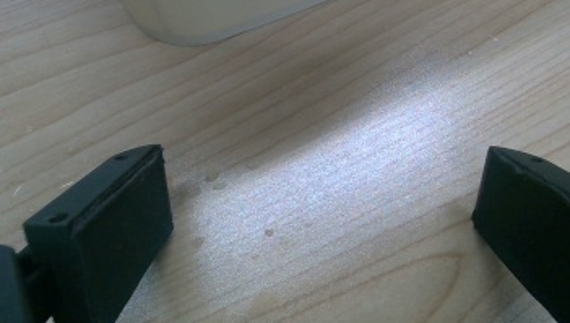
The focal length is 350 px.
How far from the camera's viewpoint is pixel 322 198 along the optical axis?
0.101m

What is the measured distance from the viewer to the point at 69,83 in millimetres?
121

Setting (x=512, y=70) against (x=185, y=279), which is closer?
(x=185, y=279)

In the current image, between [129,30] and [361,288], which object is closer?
[361,288]

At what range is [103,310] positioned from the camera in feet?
0.218

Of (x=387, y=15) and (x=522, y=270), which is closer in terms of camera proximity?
(x=522, y=270)

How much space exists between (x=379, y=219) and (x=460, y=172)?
0.096 ft

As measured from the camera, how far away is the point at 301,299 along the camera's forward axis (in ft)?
0.296

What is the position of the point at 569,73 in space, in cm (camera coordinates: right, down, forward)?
(9.7, -3.0, 11.6)

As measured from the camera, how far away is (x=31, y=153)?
11.1 cm

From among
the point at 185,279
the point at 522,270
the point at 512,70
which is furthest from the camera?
the point at 512,70

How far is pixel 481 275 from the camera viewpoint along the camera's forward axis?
0.091 m

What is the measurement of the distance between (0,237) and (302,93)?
0.318ft

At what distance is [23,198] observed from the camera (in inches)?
4.13

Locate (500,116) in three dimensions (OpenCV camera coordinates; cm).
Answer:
(7.0, -1.5, 11.0)

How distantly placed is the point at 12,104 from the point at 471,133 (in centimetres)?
14.8

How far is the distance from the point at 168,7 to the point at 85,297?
10.2 cm

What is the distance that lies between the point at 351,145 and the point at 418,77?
35 mm

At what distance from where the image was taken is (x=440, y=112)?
0.111 meters

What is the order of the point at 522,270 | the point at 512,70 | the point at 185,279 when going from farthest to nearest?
the point at 512,70 > the point at 185,279 > the point at 522,270

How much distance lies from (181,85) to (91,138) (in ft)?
0.106

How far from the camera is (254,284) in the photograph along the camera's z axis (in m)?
0.092

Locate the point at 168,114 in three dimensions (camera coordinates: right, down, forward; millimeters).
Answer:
(-37, -15, 115)
